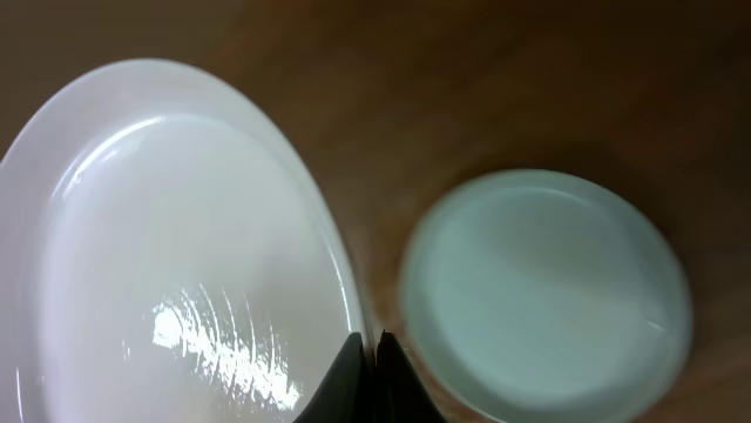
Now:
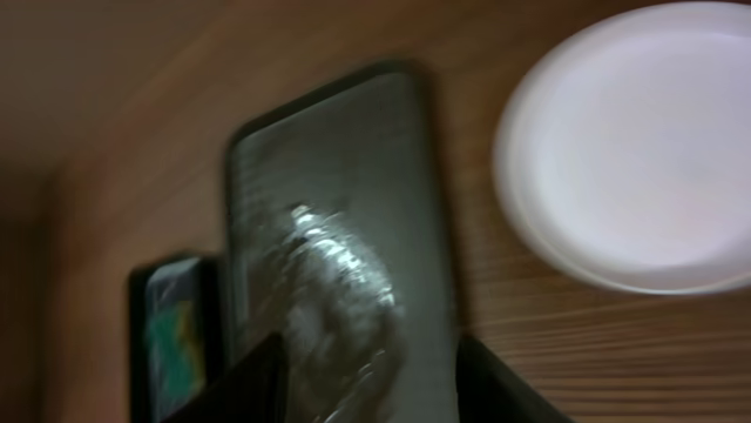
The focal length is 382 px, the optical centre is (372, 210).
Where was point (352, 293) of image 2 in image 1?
out of view
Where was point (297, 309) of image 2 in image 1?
out of view
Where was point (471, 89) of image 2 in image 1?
[357, 244]
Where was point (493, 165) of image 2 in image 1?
[398, 316]
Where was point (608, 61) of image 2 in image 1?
[467, 205]
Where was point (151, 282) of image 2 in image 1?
out of view
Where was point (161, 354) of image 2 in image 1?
out of view
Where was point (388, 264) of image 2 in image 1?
out of view
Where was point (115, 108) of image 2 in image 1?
out of view
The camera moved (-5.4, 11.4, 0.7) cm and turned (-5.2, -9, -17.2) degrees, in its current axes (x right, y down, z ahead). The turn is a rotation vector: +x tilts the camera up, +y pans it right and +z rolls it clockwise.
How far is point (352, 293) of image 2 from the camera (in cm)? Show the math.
In image 1: out of view, so can't triangulate
Depth by eye: about 39.3 cm
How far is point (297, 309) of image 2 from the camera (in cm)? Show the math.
In image 1: out of view, so can't triangulate
Depth by eye: about 43.1 cm
